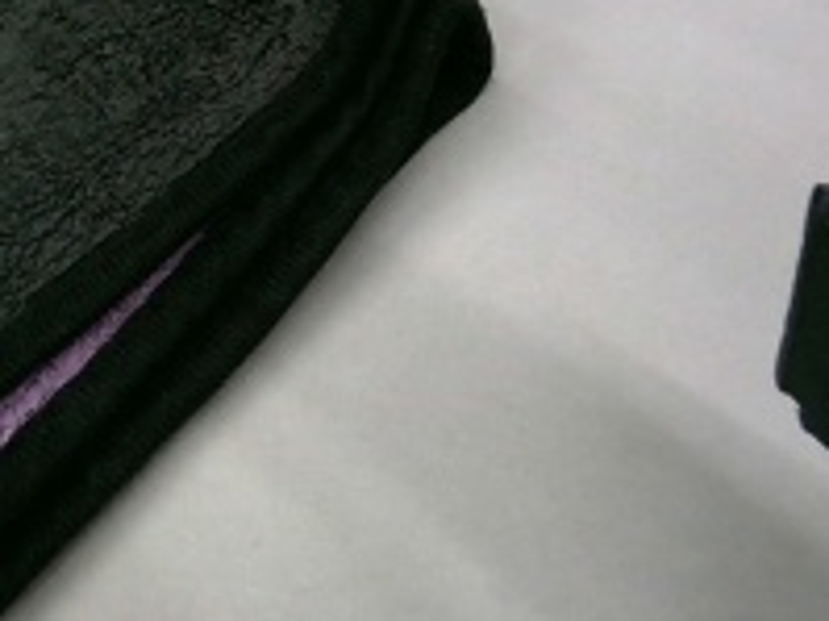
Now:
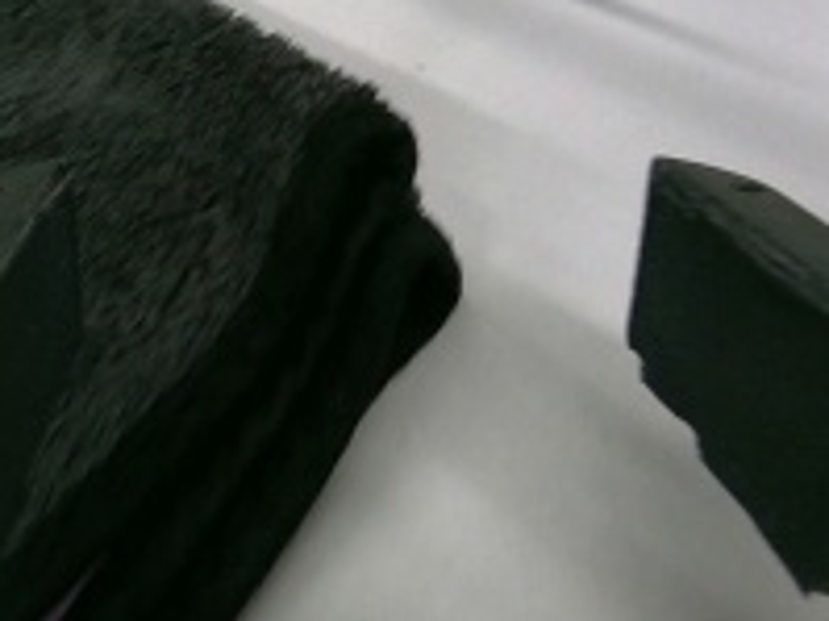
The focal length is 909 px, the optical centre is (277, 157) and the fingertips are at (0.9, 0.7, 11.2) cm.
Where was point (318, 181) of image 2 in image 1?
out of view
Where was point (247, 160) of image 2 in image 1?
out of view
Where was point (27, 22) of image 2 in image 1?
out of view
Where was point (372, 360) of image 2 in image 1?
[425, 88]
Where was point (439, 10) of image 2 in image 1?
out of view
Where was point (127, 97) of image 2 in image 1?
out of view
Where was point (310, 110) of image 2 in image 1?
out of view
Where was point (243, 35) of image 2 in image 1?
out of view
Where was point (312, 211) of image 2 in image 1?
out of view
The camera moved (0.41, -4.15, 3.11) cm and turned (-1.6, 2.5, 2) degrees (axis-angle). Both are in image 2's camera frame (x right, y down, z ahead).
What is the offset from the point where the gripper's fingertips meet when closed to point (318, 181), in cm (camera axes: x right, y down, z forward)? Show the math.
In image 1: out of view, so can't triangulate
Depth ≈ 12.2 cm
Right of the camera = (x - centre x) × depth / focal length = (318 - 277) × 12.2 / 909 = 0.6 cm
Down from the camera = (y - centre y) × depth / focal length = (181 - 157) × 12.2 / 909 = 0.3 cm
Offset = (right, down, depth) - fingertips = (0.6, 0.3, 12.2) - (0.9, 0.7, 11.2) = (-0.3, -0.4, 1.0) cm
Would closing now pinch that exact spot? maybe
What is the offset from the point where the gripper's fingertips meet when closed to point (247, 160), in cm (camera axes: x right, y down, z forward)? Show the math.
In image 1: out of view, so can't triangulate
Depth ≈ 13.1 cm
Right of the camera = (x - centre x) × depth / focal length = (247 - 277) × 13.1 / 909 = -0.4 cm
Down from the camera = (y - centre y) × depth / focal length = (160 - 157) × 13.1 / 909 = 0.0 cm
Offset = (right, down, depth) - fingertips = (-0.4, 0.0, 13.1) - (0.9, 0.7, 11.2) = (-1.3, -0.7, 1.9) cm
Would closing now pinch that exact spot? no
